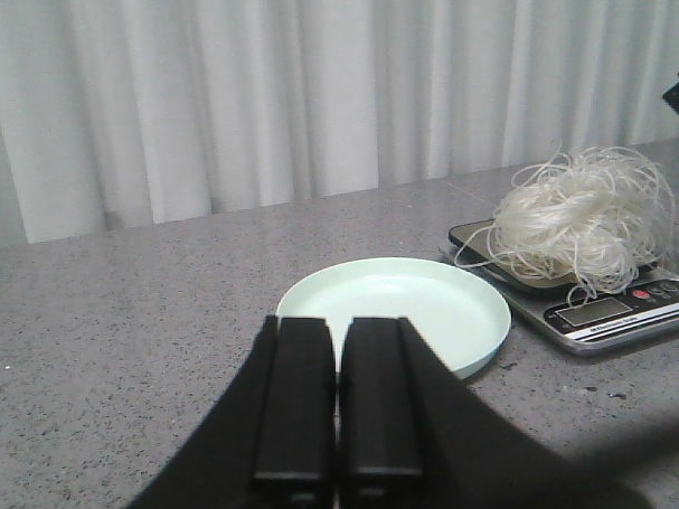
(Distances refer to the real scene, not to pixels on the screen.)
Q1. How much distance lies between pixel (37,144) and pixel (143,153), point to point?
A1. approximately 116 mm

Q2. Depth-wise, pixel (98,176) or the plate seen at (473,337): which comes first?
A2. the plate seen at (473,337)

